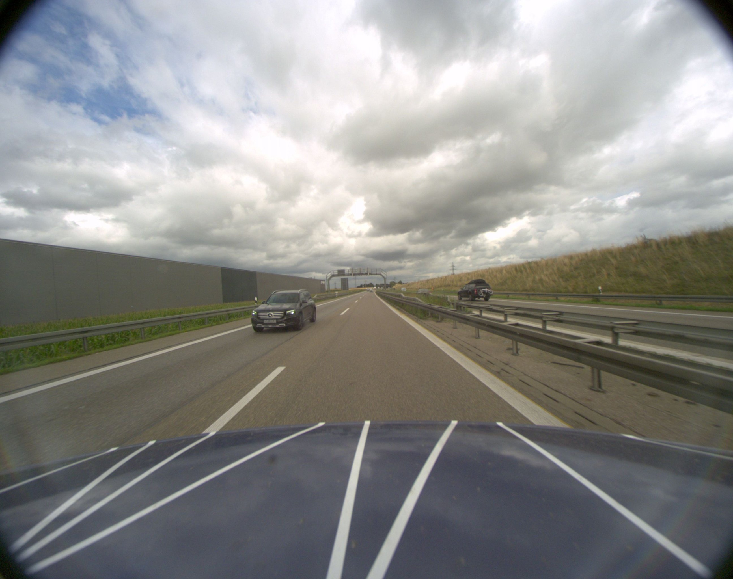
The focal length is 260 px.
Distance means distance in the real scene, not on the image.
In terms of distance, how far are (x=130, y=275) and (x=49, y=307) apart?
668 inches

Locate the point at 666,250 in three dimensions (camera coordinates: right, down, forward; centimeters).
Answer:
(2810, -394, 2418)

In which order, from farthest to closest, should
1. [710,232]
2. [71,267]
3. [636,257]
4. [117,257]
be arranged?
[117,257] > [71,267] > [636,257] > [710,232]

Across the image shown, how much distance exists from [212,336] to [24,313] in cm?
6107

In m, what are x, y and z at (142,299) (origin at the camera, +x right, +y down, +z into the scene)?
(-56.98, 1.80, 65.12)

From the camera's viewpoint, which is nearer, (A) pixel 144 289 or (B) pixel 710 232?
(B) pixel 710 232

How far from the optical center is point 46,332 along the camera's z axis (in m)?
17.3

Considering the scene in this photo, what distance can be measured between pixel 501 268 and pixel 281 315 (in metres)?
55.9

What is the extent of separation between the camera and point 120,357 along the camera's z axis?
24.6 feet

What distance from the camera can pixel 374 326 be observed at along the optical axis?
1166 centimetres

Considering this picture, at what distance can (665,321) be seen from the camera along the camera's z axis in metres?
9.91

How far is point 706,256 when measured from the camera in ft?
66.4

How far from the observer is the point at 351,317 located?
15.6 metres

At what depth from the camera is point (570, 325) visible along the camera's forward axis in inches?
253

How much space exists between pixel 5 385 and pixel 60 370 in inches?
39.1

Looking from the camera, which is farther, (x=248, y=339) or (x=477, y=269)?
(x=477, y=269)

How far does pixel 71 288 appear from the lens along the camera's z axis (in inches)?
1977

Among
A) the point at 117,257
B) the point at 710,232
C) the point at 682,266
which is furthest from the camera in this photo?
the point at 117,257

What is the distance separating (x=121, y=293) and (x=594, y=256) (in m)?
90.3

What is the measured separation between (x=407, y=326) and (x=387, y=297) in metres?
29.1

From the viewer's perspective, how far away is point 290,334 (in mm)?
10269

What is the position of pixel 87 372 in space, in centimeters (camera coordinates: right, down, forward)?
(-653, 186, 600)

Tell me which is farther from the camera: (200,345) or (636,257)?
(636,257)
